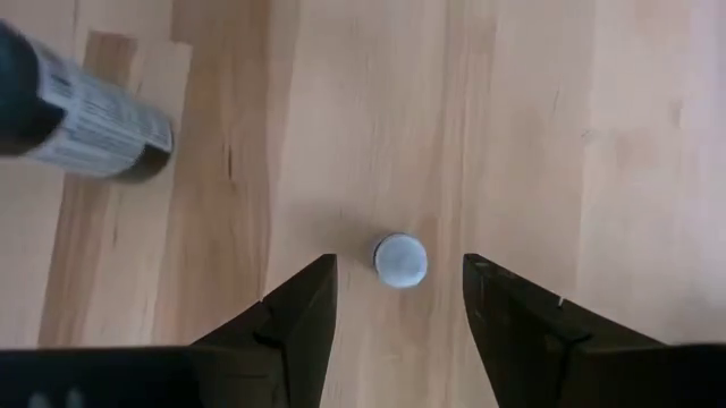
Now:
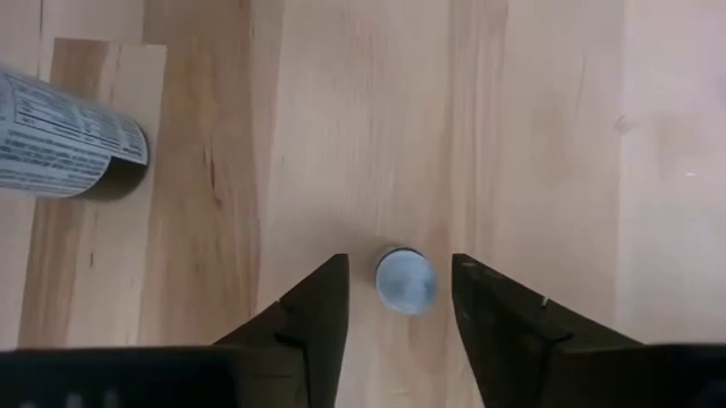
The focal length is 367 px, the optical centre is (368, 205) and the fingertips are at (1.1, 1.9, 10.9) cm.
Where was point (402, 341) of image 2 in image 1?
[393, 315]
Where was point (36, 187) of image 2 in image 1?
[87, 165]
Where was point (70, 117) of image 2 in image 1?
[118, 106]
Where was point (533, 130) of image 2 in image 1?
[514, 138]
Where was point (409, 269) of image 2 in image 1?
[404, 251]
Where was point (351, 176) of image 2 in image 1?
[353, 170]
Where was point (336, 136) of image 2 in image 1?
[341, 134]
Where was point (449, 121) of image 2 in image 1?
[441, 127]
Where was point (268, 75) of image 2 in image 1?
[283, 77]
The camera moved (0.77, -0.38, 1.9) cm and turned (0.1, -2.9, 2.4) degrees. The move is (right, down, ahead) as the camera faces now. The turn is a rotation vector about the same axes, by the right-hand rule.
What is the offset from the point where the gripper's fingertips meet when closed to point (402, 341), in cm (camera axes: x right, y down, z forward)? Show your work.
Same point in image 1: (393, 315)
Lens distortion: small
Corrected for the turn = (393, 315) rotated by (-0.1, 2.9, -2.4) degrees = (416, 315)
Disparity in y = 315 - 341 = -26 px
Pixels from centre = 315 - 205 = 110 px
Depth = (focal length * move down - pixels from centre * move ahead) / disparity = (367 * (-0.38) - 110 * 1.9) / (-26) = (-139.46 - 209) / (-26) = -348.46 / (-26) = 13.4 cm
Right of the camera = (x - centre x) * depth / focal length = (402 - 368) * 13.4 / 367 = 1.2 cm
Down from the camera = (y - centre y) * depth / focal length = (341 - 205) * 13.4 / 367 = 5.0 cm
From the fingertips = (right, down, depth) - fingertips = (1.2, 5.0, 13.4) - (1.1, 1.9, 10.9) = (0.1, 3.1, 2.5) cm
Between the fingers? no
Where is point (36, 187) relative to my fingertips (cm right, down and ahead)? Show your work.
Same point in image 1: (87, 165)
Lens distortion: small
Corrected for the turn = (87, 165) rotated by (-0.1, 2.9, -2.4) degrees = (114, 178)
Disparity in x = 114 - 36 = 78 px
Pixels from centre = 114 - 368 = -254 px
Depth = (focal length * move right - pixels from centre * move ahead) / disparity = (367 * 0.77 - (-254) * 1.9) / 78 = (282.59 - (-482.6)) / 78 = 765.19 / 78 = 9.8 cm
Right of the camera = (x - centre x) * depth / focal length = (36 - 368) * 9.8 / 367 = -8.9 cm
Down from the camera = (y - centre y) * depth / focal length = (187 - 205) * 9.8 / 367 = -0.5 cm
From the fingertips = (right, down, depth) - fingertips = (-8.9, -0.5, 9.8) - (1.1, 1.9, 10.9) = (-10.0, -2.4, -1.1) cm
Between the fingers? no
